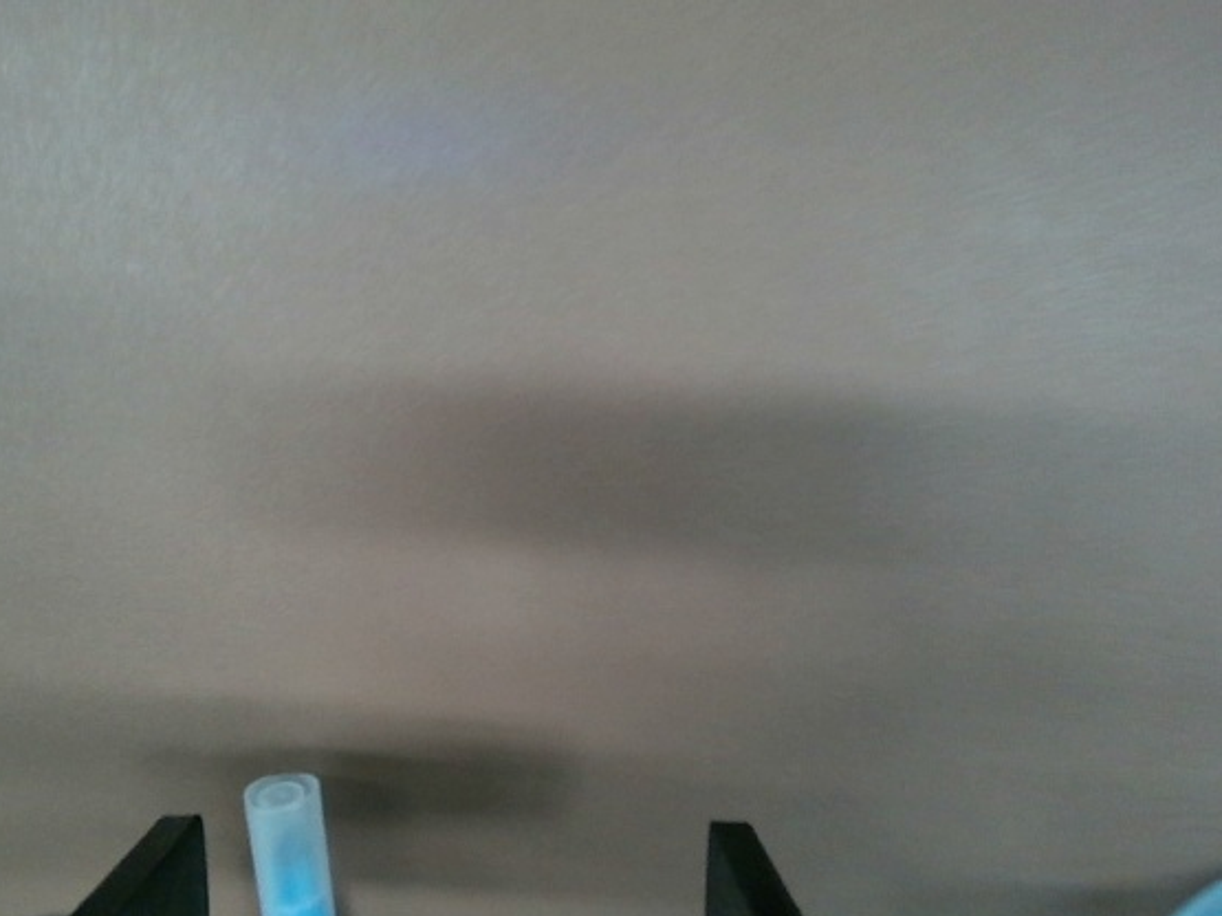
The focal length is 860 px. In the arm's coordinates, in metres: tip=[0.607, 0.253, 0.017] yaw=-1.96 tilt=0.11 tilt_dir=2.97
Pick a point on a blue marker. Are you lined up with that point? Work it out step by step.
Blue marker: at (285, 802)
Going straight down, the gripper lands at: (469, 781)
Gap right in the picture ≈ -0.040 m
Gap up in the picture ≈ -0.001 m
Picture right, in the arm's axes = (cos(yaw), sin(yaw)) = (cos(-1.96), sin(-1.96)) = (-0.379, -0.925)
Picture up, in the arm's axes = (-sin(yaw), cos(yaw)) = (0.925, -0.379)
Move = gap right × picture right + gap up × picture up = -0.040 × (-0.379, -0.925) + (-0.001) × (0.925, -0.379) = (0.014, 0.037) m
New position = tip + move = (0.607, 0.253) + (0.014, 0.037) = (0.621, 0.290) m
Distance to move = √(0.014² + 0.037²) = 0.040 m
Lined up (within 0.02 m)? 0.040 ≥ 0.02, so no
